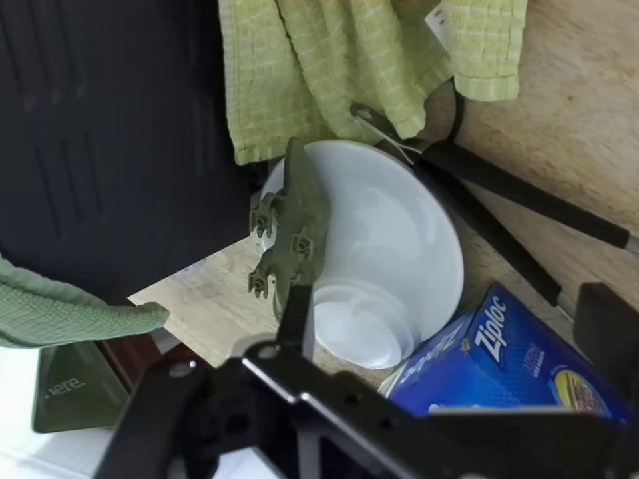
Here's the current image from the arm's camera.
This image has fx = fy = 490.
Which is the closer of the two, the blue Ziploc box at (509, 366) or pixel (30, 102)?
pixel (30, 102)
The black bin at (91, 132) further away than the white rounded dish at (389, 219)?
no
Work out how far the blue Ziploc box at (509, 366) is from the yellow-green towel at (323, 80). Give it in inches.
around 8.1 inches
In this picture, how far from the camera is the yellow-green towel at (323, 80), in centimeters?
around 29.5 centimeters
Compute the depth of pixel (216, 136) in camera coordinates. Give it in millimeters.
around 323 millimeters
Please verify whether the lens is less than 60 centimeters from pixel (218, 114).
yes
